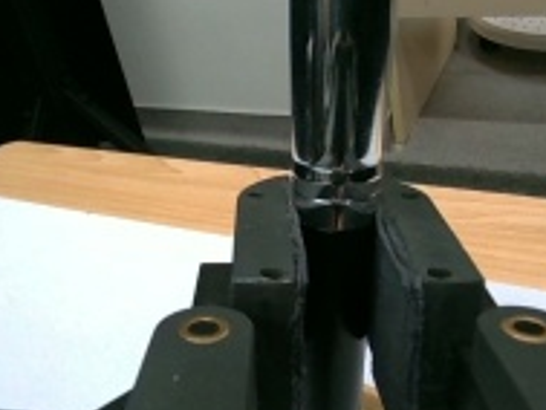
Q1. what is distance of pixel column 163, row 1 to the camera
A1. roughly 151 centimetres

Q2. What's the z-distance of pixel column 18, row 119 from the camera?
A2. roughly 155 centimetres

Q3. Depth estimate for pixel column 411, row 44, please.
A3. roughly 151 centimetres

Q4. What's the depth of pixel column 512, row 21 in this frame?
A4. roughly 171 centimetres

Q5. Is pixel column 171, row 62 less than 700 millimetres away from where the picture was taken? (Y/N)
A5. N

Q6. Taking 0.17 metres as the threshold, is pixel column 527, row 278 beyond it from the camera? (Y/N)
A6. Y

